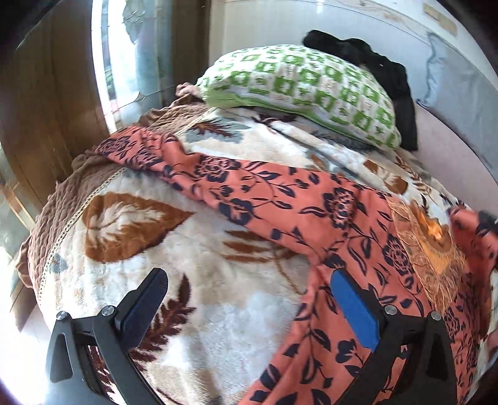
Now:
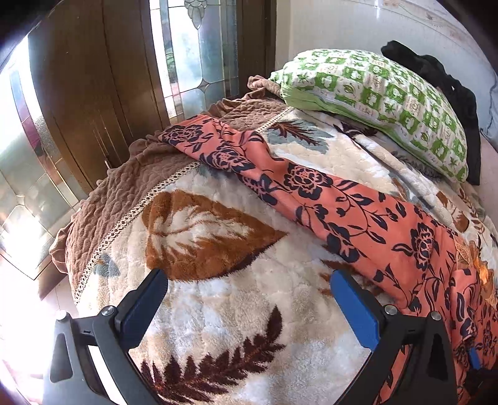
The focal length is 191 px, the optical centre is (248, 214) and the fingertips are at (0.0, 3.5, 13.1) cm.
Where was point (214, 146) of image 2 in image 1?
[136, 151]
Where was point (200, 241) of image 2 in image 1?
[123, 228]
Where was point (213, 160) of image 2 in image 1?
[133, 162]
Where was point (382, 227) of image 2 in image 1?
[290, 195]
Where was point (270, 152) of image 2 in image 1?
[185, 149]
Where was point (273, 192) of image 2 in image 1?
[179, 181]
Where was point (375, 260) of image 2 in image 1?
[280, 224]
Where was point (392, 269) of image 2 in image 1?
[300, 230]
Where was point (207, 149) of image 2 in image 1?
[130, 155]
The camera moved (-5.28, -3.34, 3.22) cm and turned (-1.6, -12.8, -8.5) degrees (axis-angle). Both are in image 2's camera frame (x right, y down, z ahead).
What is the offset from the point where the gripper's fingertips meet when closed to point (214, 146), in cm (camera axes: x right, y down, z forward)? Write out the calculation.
Match in image 1: (136, 151)
Lens distortion: too large to triangulate
Depth by eye ≈ 24.0 cm
Right of the camera ≈ -4.5 cm
Down from the camera ≈ -9.0 cm
Offset = (right, down, depth) - fingertips = (-4.5, -9.0, 24.0) - (0.0, 3.5, 13.1) = (-4.5, -12.5, 10.9) cm
Between the fingers? no
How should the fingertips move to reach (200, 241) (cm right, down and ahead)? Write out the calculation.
Match in image 1: (123, 228)
Lens distortion: noticeable, but triangulation still works here
With the camera's turn undone = (123, 228) rotated by (1.6, 12.8, 8.5) degrees = (177, 208)
Shift in y = 208 - 241 = -33 px
Pixels from centre = 208 - 214 = -6 px
Depth = (focal length × move down - pixels from centre × move ahead) / shift = (191 × (-3.34) - (-6) × 3.22) / (-33) = (-637.94 - (-19.32)) / (-33) = -618.62 / (-33) = 18.7 cm
Right of the camera = (x - centre x) × depth / focal length = (200 - 248) × 18.7 / 191 = -4.7 cm
Down from the camera = (y - centre y) × depth / focal length = (241 - 214) × 18.7 / 191 = 2.6 cm
Offset = (right, down, depth) - fingertips = (-4.7, 2.6, 18.7) - (0.0, 3.5, 13.1) = (-4.7, -0.9, 5.6) cm
Between the fingers? no
